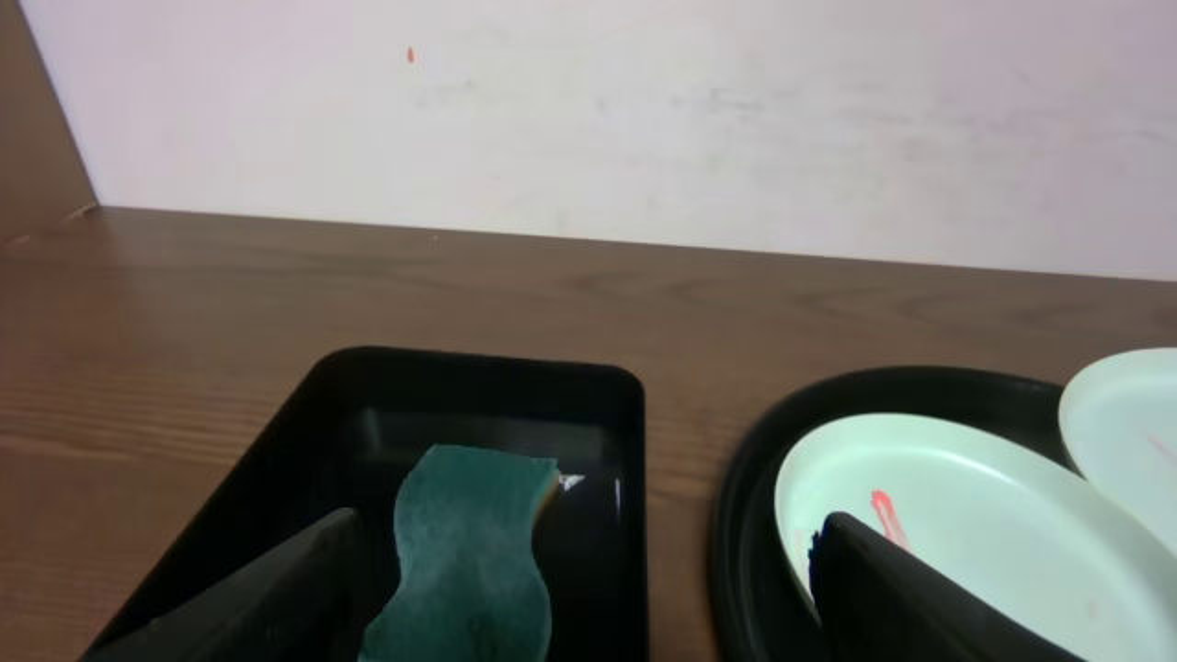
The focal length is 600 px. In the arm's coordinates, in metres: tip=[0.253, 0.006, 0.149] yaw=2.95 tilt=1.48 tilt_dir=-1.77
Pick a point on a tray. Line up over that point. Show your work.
Tray: pixel (753, 482)
Spot straight below the gripper: below the image
Offset right in the image ≈ 0.096 m
Offset up in the image ≈ 0.167 m
Image right, in the arm's axes = (cos(yaw), sin(yaw)) = (cos(2.95), sin(2.95)) = (-0.982, 0.190)
Image up, in the arm's axes = (-sin(yaw), cos(yaw)) = (-0.190, -0.982)
Move = offset right × image right + offset up × image up = 0.096 × (-0.982, 0.190) + 0.167 × (-0.190, -0.982) = (-0.126, -0.146) m
Goal = tip + move = (0.253, 0.006) + (-0.126, -0.146) = (0.127, -0.140) m
Distance to move = √((-0.126)² + (-0.146)²) = 0.193 m
Already lined up (within 0.02 m)? 0.193 ≥ 0.02, so no
